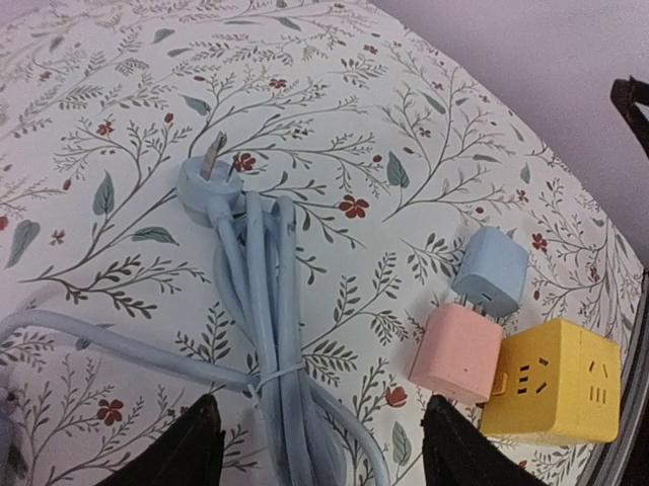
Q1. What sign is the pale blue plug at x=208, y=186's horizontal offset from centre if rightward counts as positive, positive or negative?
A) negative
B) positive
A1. A

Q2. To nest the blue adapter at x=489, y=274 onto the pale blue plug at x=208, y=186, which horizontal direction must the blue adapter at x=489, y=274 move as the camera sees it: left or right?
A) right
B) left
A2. B

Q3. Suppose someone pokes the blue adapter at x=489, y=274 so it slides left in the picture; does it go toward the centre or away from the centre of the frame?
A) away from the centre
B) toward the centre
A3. B

